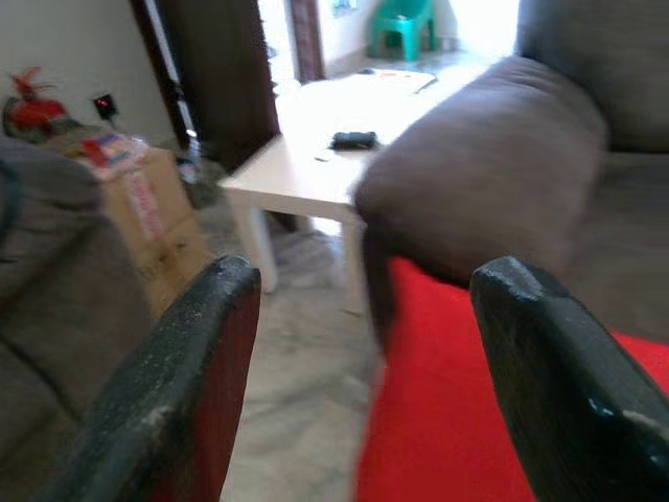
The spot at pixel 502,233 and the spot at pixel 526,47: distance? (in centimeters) 58.2 centimeters
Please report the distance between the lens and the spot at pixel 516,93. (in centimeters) It's 70.4 centimeters away.
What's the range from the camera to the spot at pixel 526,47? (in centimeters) I'd estimate 84.6 centimeters.
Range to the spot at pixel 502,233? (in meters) It's 0.466 meters away.
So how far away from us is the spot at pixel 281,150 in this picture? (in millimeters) 1084 millimeters or so.
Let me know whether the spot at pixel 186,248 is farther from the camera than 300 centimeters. no
